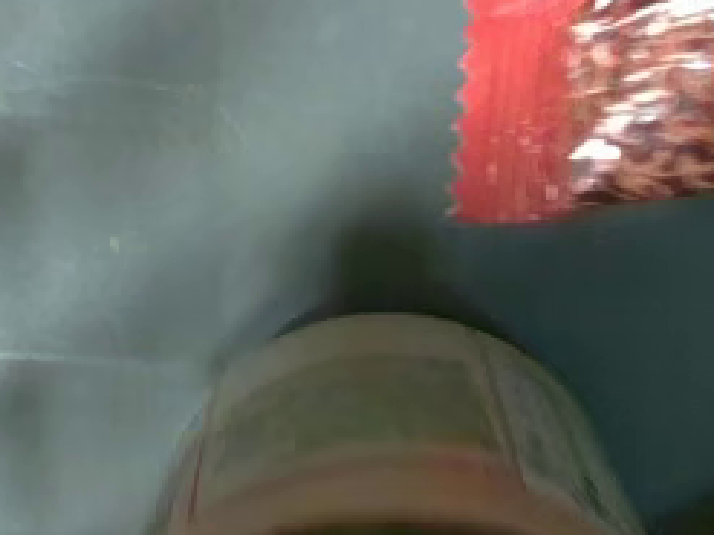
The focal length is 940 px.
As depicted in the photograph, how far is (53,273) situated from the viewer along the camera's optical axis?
0.14 m

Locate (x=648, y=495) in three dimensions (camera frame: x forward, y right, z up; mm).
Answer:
(143, 45, -35)

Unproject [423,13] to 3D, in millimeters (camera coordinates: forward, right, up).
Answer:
(124, 9, 33)

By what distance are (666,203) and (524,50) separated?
0.03 meters

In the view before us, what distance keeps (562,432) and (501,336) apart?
24 mm

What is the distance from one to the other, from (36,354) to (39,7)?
50mm

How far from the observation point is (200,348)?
0.458 ft

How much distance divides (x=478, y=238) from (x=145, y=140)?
4.8 cm

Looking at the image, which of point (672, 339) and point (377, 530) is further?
point (672, 339)

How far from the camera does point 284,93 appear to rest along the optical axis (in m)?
0.13

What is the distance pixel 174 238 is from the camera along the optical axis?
0.443ft

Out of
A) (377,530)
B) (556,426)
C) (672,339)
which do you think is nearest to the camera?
(377,530)

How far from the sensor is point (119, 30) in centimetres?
12.7

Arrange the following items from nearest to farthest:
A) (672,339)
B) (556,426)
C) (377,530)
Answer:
(377,530) < (556,426) < (672,339)

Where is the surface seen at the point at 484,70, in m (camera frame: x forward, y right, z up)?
(0.122, 0.016, 0.025)

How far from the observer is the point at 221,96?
0.13 metres

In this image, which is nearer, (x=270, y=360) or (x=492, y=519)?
(x=492, y=519)

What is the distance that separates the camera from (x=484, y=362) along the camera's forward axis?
4.81 inches

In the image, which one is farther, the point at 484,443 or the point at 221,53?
the point at 221,53

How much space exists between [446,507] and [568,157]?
2.18 inches

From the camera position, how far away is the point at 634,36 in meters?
0.12

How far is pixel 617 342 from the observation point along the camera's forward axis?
13.7 cm
